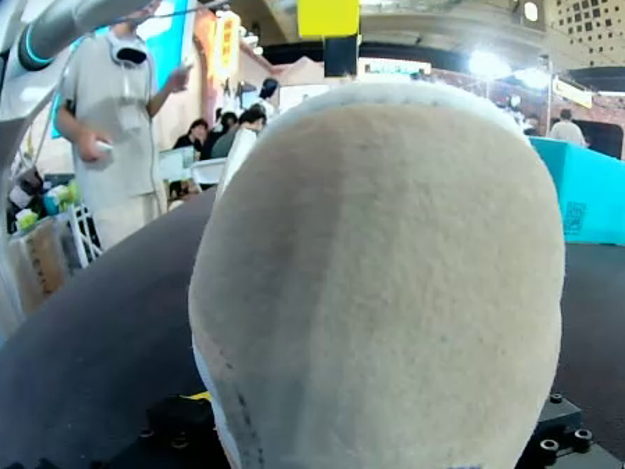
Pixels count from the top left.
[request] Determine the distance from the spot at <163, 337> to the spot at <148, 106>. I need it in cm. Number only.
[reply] 101.5
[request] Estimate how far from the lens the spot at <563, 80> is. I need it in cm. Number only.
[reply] 330.4
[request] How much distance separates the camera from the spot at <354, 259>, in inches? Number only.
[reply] 1.6
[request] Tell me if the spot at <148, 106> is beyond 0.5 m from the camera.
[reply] Yes
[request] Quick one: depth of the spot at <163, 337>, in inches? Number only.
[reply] 7.1
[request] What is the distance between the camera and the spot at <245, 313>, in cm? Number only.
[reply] 4.6
